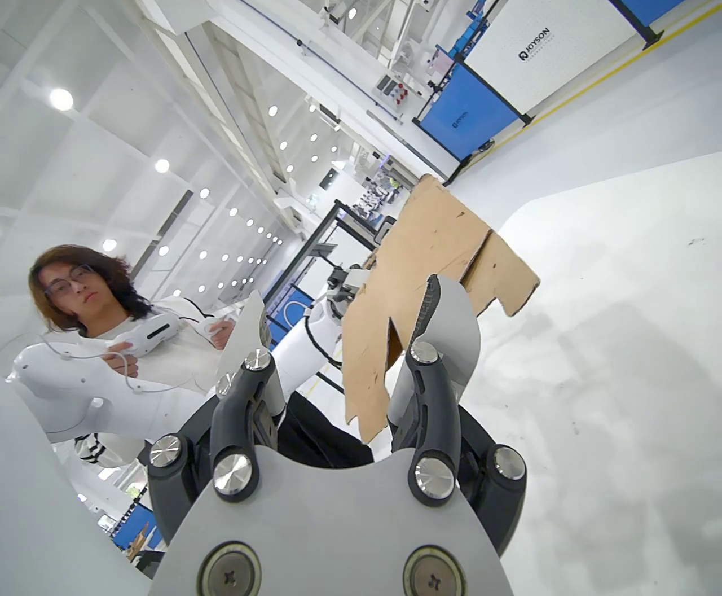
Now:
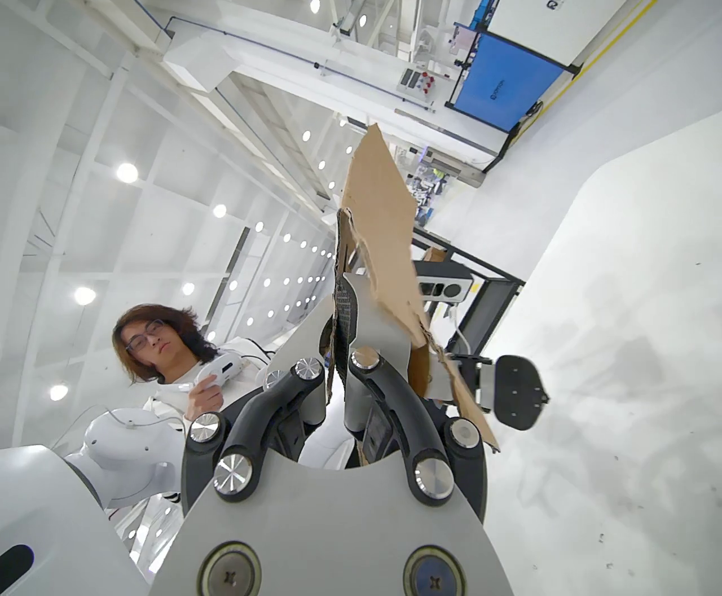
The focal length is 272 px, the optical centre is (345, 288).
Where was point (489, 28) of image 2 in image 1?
[466, 60]
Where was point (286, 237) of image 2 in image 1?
[232, 211]
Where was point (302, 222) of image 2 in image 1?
[252, 199]
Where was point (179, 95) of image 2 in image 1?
[142, 29]
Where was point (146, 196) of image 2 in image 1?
[78, 130]
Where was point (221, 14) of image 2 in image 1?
out of view
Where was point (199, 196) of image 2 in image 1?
[140, 144]
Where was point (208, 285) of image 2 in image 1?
[133, 245]
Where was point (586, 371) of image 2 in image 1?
[493, 344]
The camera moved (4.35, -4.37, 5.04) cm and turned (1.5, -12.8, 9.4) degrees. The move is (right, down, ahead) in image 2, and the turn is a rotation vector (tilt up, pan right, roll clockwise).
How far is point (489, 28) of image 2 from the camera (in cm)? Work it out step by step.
Match in image 1: (466, 60)
Lens distortion: too large to triangulate
Depth: about 248.4 cm
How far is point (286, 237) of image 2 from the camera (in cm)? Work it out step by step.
Match in image 1: (232, 211)
Lens distortion: small
Without the rotation = (232, 211) rotated by (-1.5, 12.8, -9.4) degrees = (289, 237)
Parallax in x = 289 - 286 = 3 px, too small to triangulate
Depth: about 574.7 cm
